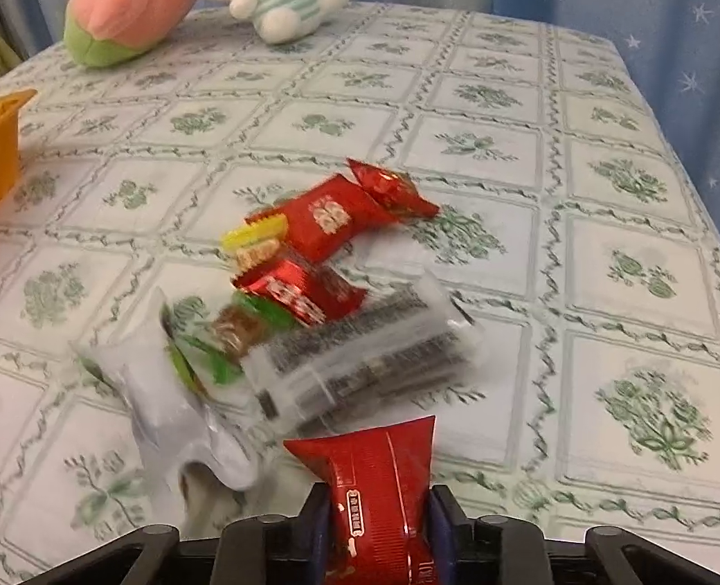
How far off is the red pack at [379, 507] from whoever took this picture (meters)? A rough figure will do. 0.12
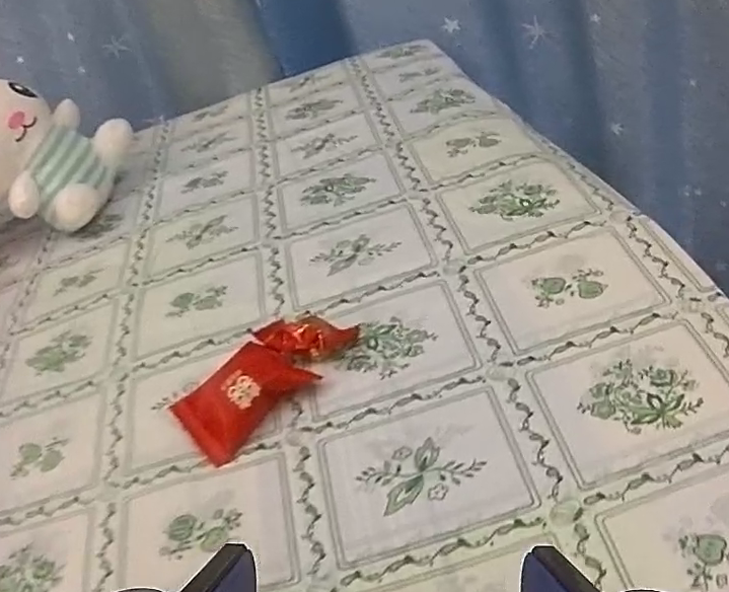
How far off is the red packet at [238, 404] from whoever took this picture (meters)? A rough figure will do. 0.36
